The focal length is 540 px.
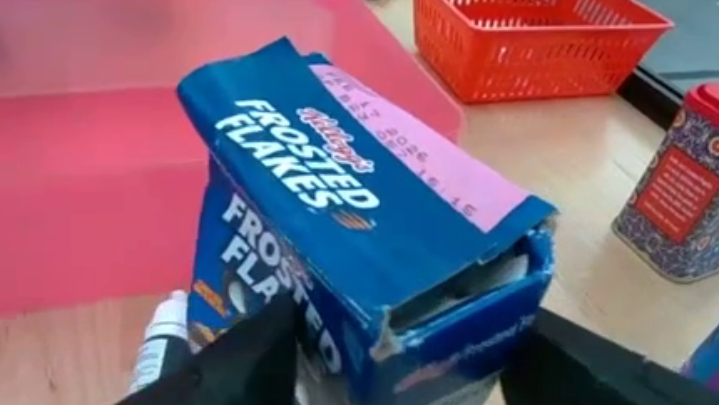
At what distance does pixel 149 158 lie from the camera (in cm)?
28.3

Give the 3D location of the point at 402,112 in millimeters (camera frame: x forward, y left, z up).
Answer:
(103, -8, 17)

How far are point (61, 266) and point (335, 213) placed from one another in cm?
14.7

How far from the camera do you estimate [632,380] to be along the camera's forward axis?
2.71 inches

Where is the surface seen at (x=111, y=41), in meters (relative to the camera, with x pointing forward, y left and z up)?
(0.314, 0.146, 0.094)

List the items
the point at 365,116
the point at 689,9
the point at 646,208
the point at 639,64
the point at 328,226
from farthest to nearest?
the point at 689,9 → the point at 639,64 → the point at 646,208 → the point at 365,116 → the point at 328,226

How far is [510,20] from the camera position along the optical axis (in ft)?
1.44

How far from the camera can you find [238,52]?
1.125ft

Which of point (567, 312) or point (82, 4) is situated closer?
point (567, 312)

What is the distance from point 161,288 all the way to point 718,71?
3191 mm

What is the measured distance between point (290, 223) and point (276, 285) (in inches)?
0.81

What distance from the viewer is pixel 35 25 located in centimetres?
29.7

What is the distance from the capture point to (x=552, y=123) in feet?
1.19

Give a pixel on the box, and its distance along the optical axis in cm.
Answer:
(355, 312), 7.2 cm

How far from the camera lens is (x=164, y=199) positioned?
0.18 metres

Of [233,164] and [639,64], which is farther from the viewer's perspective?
[639,64]

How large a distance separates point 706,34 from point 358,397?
3.70m

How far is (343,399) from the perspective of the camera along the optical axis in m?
0.08
